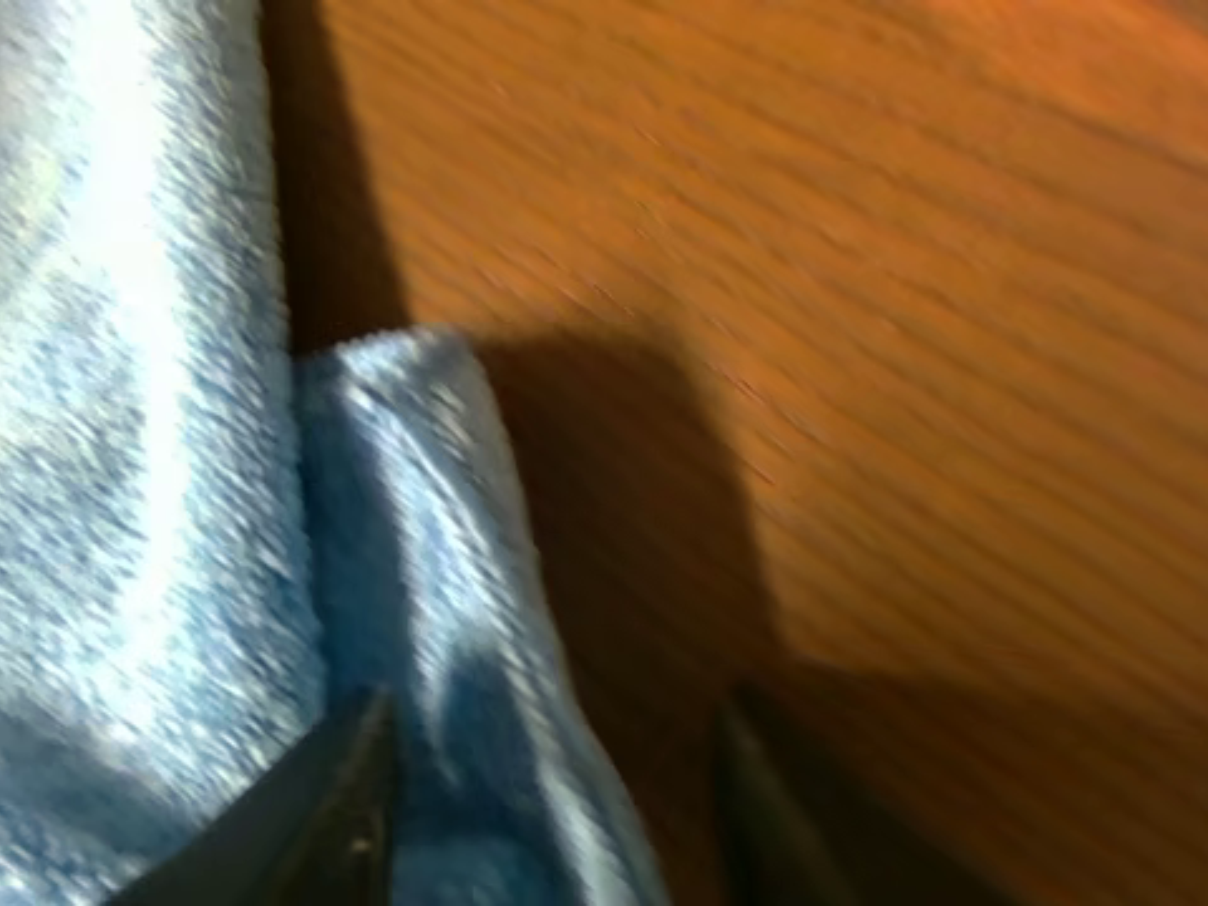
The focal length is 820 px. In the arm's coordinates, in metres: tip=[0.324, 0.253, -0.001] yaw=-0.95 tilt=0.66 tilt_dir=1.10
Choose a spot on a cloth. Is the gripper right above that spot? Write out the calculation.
Cloth: at (54, 632)
Going straight down, the gripper lands at: (545, 748)
Offset right in the picture ≈ -0.080 m
Offset up in the picture ≈ 0.010 m
Picture right, in the arm's axes = (cos(yaw), sin(yaw)) = (cos(-0.95), sin(-0.95)) = (0.582, -0.813)
Picture up, in the arm's axes = (-sin(yaw), cos(yaw)) = (0.813, 0.582)
Move = offset right · picture right + offset up · picture up = -0.080 · (0.582, -0.813) + 0.010 · (0.813, 0.582) = (-0.038, 0.071) m
New position = tip + move = (0.324, 0.253) + (-0.038, 0.071) = (0.286, 0.324) m
Distance to move = √((-0.038)² + 0.071²) = 0.081 m
Lined up (within 0.02 m)? 0.081 ≥ 0.02, so no
